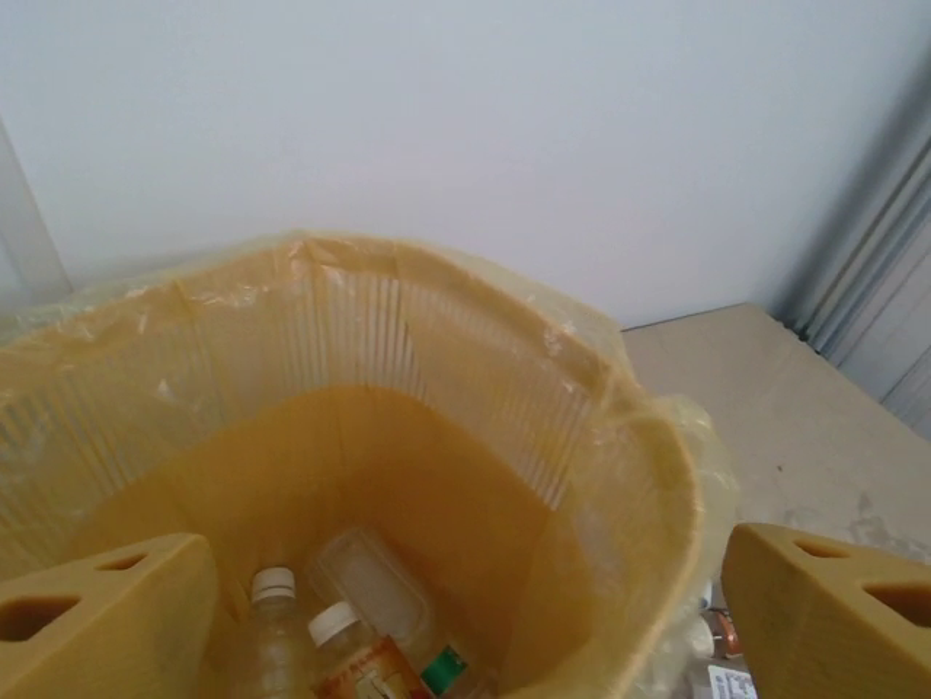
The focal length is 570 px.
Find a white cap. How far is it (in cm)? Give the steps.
Position in the image: (338, 618)
Edges: (311, 635), (351, 608)
Size in the image = √((351 − 311)² + (635 − 608)²) = 48 px
True size ≈ 3.0 cm
Depth = focal length × true size ÷ size in the image = 570 × 3.0 ÷ 48 = 35.6 cm
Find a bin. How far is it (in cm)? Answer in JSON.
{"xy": [293, 389], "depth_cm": 34.2}
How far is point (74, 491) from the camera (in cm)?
26.0
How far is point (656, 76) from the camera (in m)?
0.539
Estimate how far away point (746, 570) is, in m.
0.085
